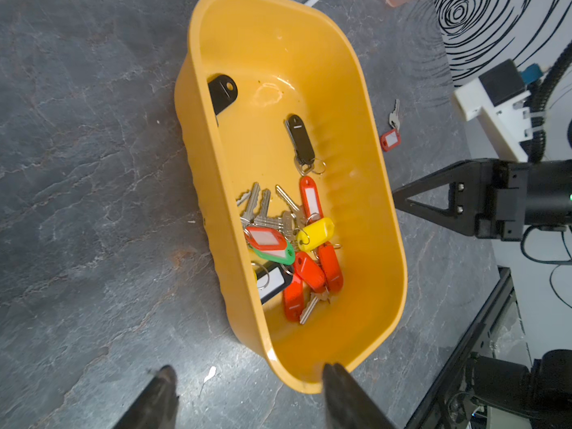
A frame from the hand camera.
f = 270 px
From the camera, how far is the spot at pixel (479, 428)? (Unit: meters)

Approximately 0.446 m

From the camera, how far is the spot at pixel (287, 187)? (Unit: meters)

Approximately 0.260 m

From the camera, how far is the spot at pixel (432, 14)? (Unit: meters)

Approximately 0.582 m

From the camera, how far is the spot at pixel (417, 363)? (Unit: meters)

Approximately 0.377 m

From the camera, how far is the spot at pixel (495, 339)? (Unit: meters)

Approximately 0.551 m

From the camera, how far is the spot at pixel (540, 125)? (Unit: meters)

Approximately 0.294 m

